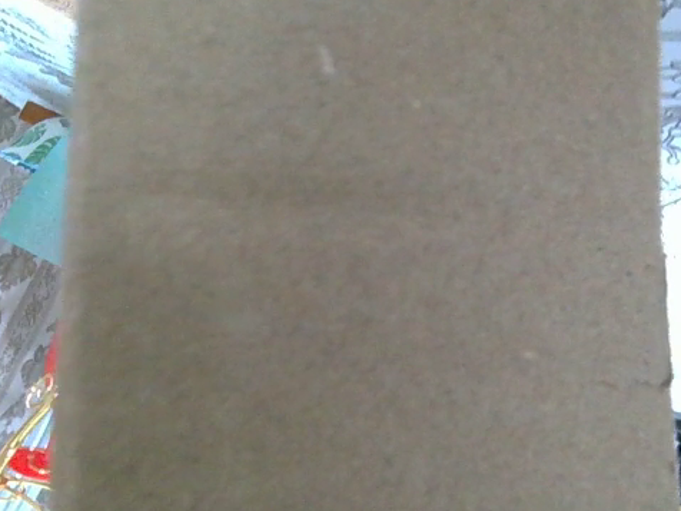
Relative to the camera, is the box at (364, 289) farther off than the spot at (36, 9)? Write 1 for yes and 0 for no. 0
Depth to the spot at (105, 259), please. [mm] 48 mm
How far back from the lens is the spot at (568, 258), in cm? 5.1 cm
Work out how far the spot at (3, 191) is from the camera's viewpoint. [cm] 63.8 cm
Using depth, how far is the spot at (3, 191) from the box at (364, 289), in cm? 69.9 cm
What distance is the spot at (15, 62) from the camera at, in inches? 14.7 in
